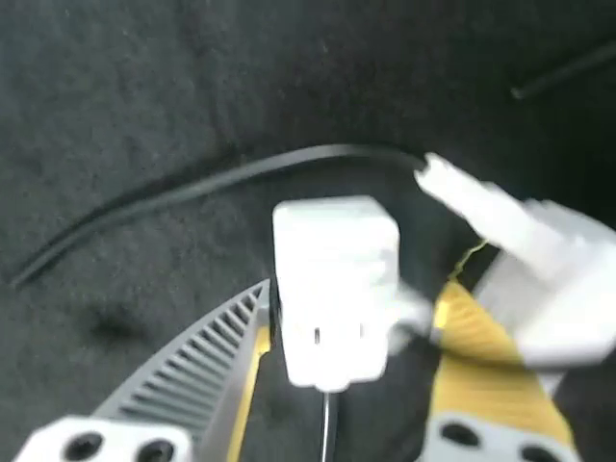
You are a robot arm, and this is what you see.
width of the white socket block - 1.1 in.
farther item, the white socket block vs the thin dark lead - The thin dark lead.
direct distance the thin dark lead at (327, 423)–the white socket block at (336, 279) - 2.9 in.
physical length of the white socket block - 1.9 in.
